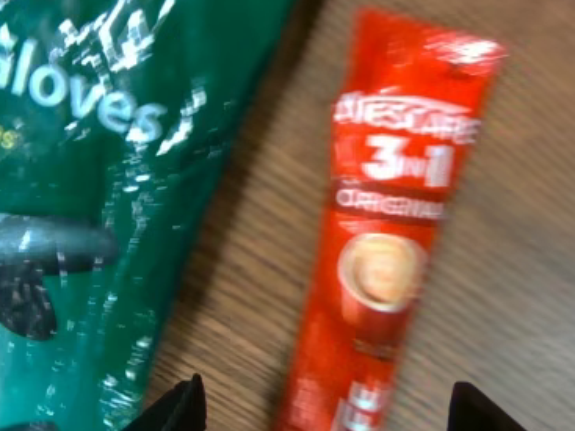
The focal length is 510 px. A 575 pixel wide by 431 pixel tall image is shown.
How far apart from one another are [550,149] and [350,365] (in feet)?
0.22

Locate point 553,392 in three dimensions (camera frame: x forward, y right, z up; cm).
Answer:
(12.6, 6.9, -4.6)

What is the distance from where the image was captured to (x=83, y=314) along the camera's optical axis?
11.2 centimetres

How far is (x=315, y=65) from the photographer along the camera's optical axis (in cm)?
11.2

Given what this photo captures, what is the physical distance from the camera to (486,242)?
4.67 inches

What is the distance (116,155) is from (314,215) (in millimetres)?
45

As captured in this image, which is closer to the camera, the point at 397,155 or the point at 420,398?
the point at 397,155

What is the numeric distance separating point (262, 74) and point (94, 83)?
0.109ft

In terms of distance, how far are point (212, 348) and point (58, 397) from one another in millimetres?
35

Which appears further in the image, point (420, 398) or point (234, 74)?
point (420, 398)

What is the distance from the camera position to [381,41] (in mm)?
104

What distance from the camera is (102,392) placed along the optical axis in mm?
118

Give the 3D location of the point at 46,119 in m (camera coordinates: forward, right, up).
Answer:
(0.101, -0.046, 0.018)

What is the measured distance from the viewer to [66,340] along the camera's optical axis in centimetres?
11.3

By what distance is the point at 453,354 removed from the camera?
0.411 feet

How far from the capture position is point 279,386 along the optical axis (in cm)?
12.9

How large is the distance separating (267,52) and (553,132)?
67 millimetres

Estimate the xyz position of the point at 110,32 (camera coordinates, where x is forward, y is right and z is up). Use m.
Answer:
(0.098, -0.033, 0.034)

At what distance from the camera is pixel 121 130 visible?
102mm

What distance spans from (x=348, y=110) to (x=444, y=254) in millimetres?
43
